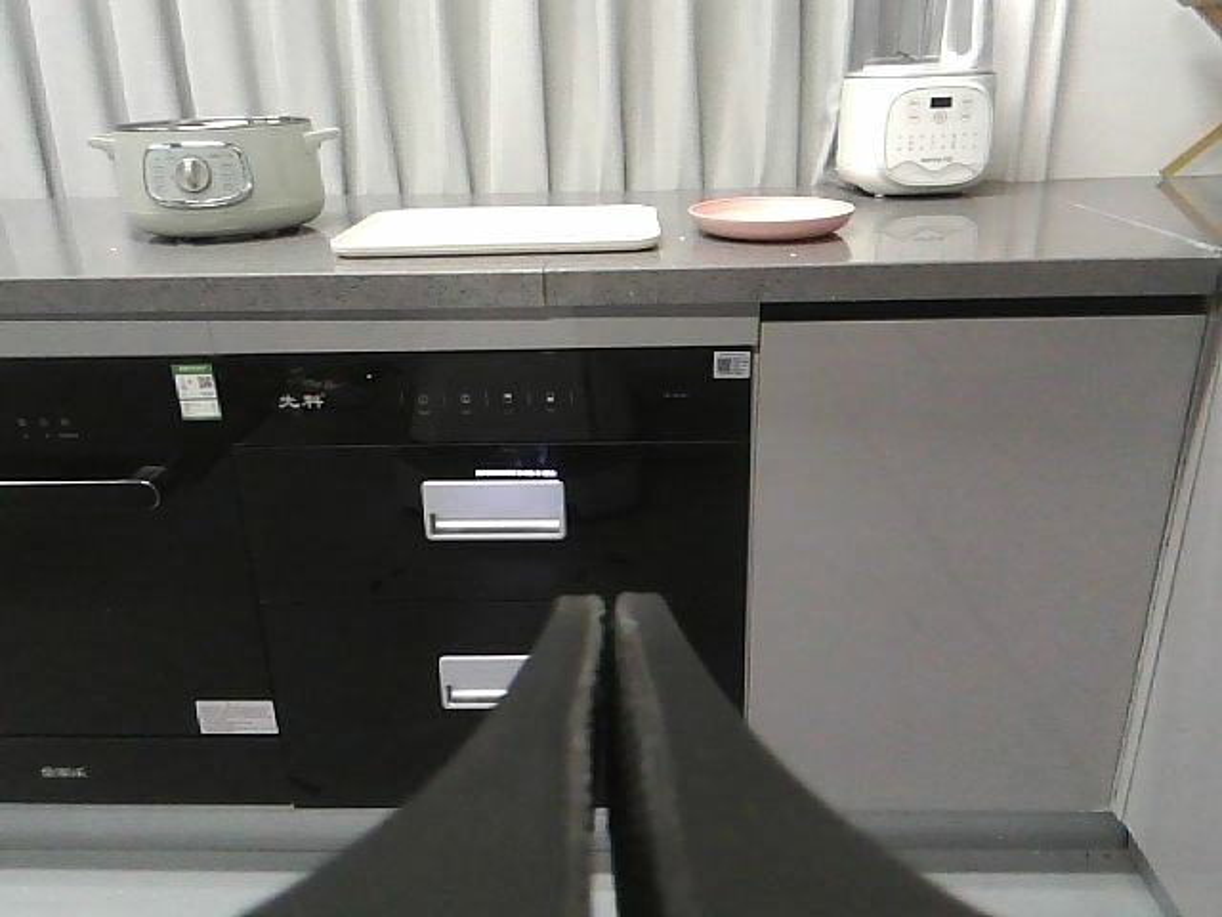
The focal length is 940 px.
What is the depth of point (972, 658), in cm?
114.4
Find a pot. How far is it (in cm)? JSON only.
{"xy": [201, 176], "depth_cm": 111.3}
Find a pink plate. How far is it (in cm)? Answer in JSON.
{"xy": [774, 224], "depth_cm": 105.2}
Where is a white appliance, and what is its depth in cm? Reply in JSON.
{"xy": [913, 134], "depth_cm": 132.1}
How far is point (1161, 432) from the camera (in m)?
1.025
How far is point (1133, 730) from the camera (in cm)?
116.3
